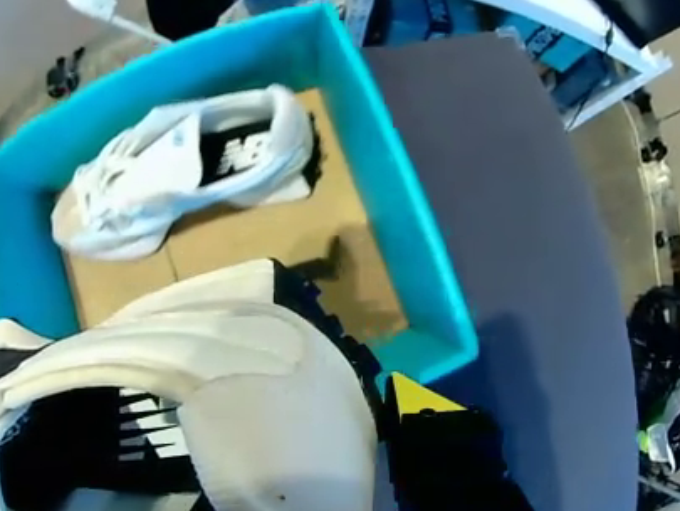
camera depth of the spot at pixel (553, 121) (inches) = 16
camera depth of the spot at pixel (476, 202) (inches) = 15
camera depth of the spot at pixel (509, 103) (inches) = 16
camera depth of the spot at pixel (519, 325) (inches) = 15
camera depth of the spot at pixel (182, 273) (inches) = 13
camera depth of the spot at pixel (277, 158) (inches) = 10
